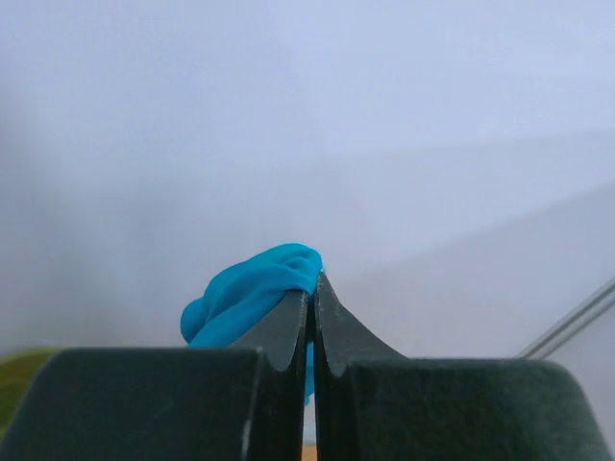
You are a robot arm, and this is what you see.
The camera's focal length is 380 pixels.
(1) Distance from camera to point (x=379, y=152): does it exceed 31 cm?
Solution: Yes
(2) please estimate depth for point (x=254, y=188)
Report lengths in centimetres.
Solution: 39 cm
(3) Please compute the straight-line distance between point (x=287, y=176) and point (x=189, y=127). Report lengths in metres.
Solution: 0.11 m
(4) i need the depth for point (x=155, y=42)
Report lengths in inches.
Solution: 11 in
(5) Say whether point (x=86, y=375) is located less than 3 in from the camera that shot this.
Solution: Yes
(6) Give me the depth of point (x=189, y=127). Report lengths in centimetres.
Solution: 33 cm
